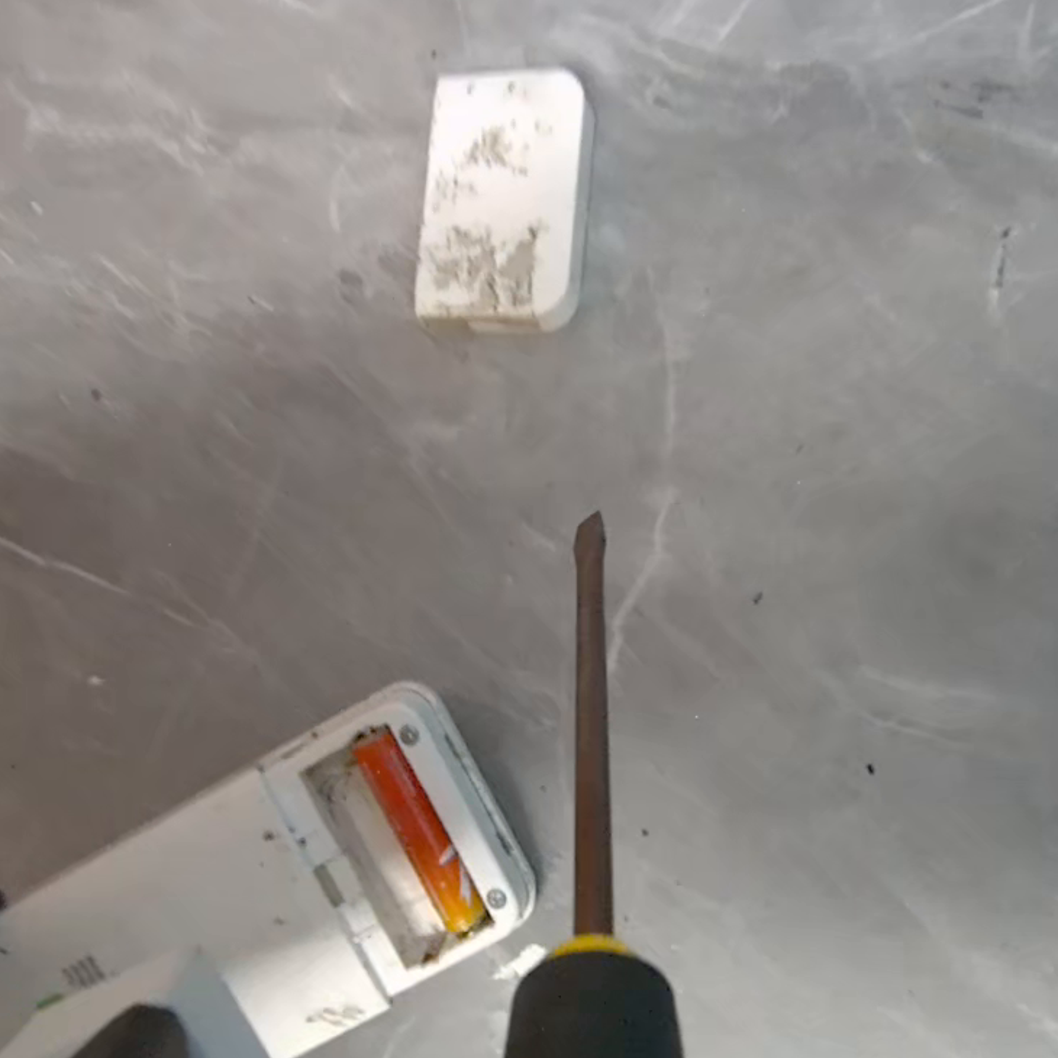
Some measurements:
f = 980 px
Which border of the frame, left or right, lies furthest from the remote control?
Options: left | right
right
Is the batteries the wrong answer to 'which is more to the right in this image, the batteries or the remote control?'
Options: no | yes
no
